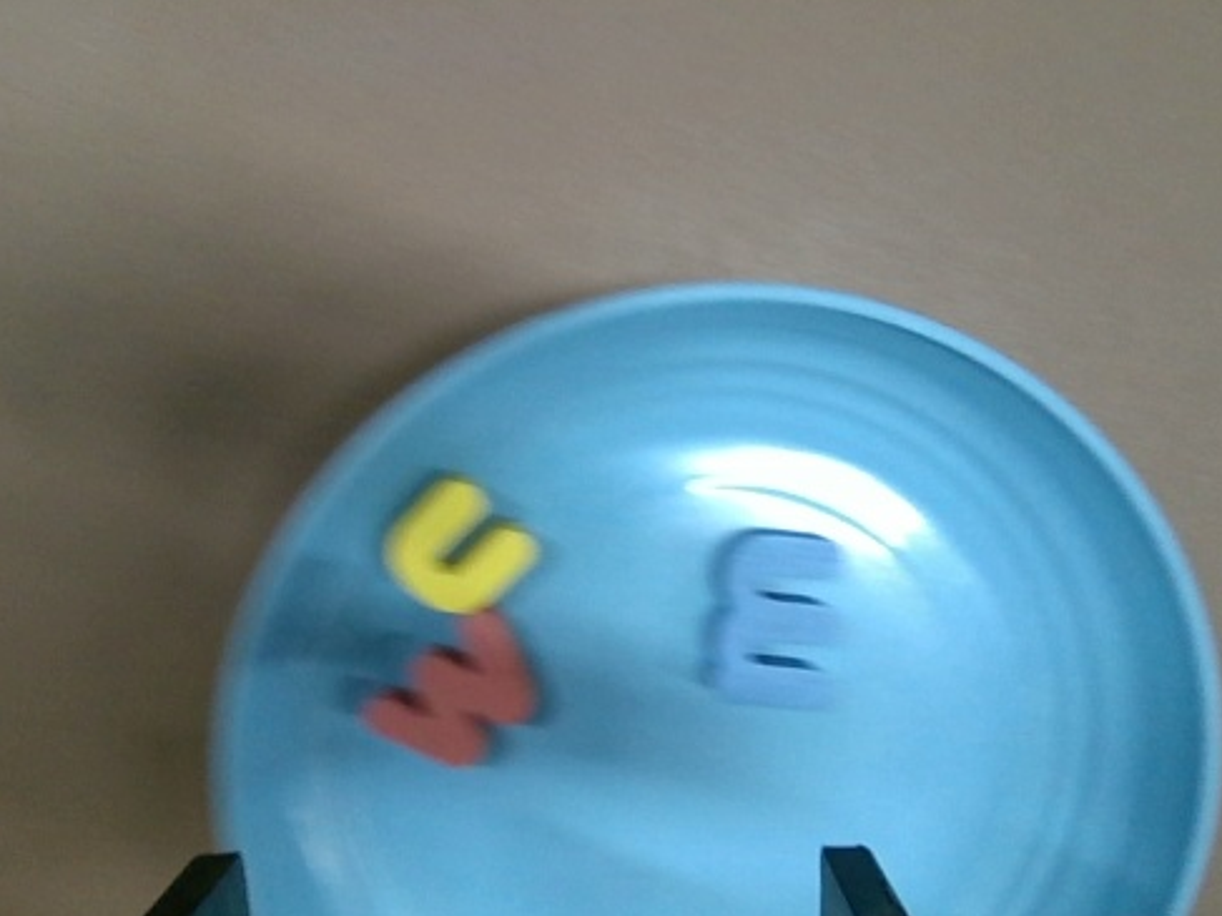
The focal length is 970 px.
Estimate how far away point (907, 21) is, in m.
0.19
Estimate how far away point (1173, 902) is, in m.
0.20
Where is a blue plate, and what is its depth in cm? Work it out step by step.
Position in the image: (997, 656)
Endpoints: (219, 696), (1220, 696)
Span in the image = 1220 - 219 = 1001 px
Real span: about 19.4 cm
Depth = focal length * real span / span in the image = 970 * 19.4 / 1001 = 18.8 cm
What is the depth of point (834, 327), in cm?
18.1
